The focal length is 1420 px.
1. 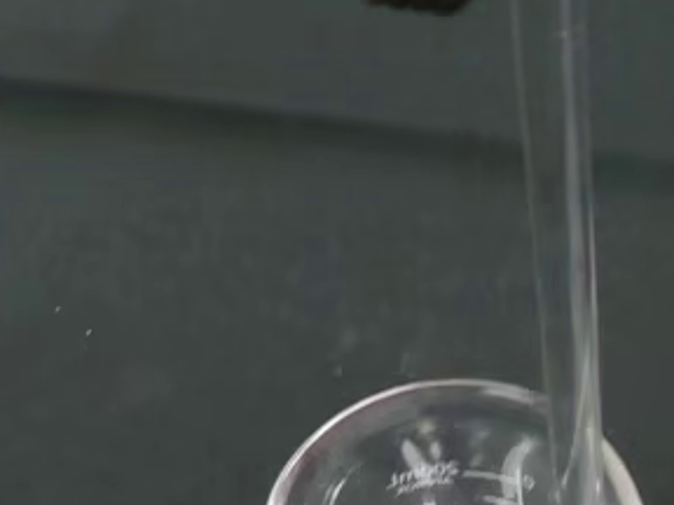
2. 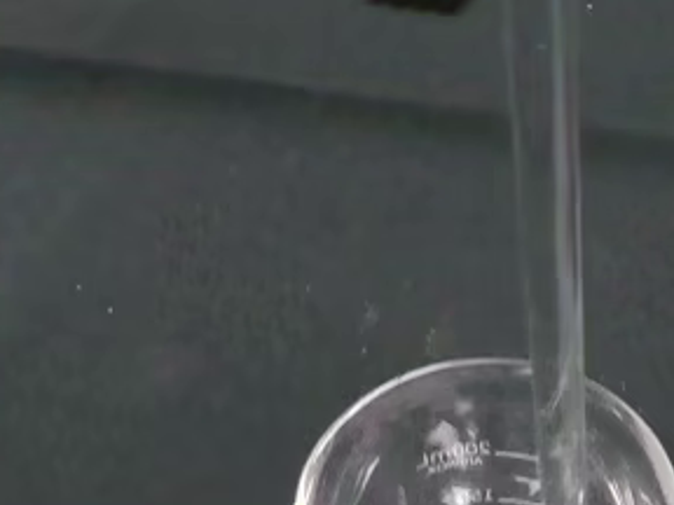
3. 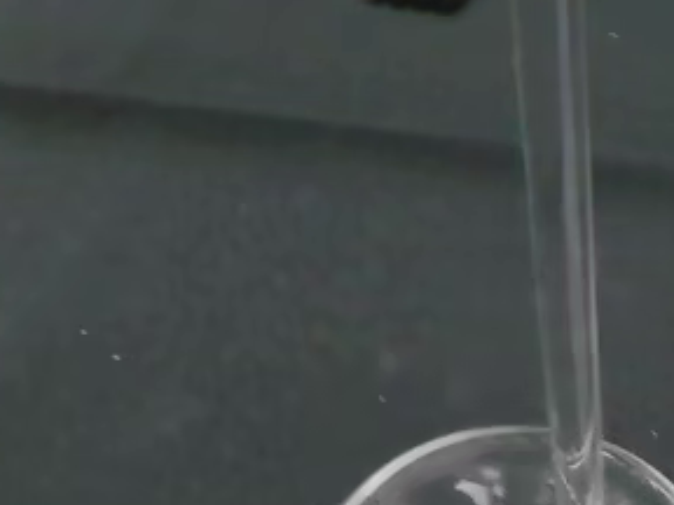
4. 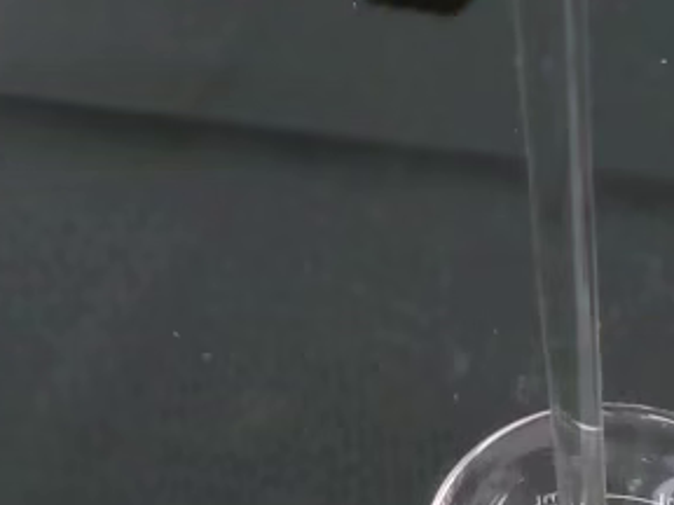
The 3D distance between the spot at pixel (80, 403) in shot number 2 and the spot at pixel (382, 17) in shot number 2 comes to 0.18 m.
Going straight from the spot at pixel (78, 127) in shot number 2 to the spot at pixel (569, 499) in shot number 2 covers 0.25 m.
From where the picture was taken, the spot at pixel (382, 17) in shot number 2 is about 0.50 m away.
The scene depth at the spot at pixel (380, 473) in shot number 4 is 0.39 m.
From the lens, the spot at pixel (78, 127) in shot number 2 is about 0.48 m away.
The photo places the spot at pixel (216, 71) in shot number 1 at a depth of 0.50 m.
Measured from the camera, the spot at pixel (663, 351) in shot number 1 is 0.39 m away.
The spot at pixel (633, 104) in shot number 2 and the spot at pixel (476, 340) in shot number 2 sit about 0.10 m from each other.
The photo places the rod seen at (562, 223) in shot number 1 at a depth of 0.43 m.
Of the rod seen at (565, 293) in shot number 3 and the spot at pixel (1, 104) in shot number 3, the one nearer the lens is the rod seen at (565, 293) in shot number 3.
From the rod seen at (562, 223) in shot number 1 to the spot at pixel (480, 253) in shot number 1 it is 0.03 m.
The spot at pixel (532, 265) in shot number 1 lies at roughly 0.42 m from the camera.
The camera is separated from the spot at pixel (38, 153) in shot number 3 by 0.47 m.
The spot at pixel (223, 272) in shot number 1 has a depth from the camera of 0.43 m.
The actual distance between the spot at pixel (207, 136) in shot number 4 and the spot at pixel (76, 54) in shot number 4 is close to 0.08 m.
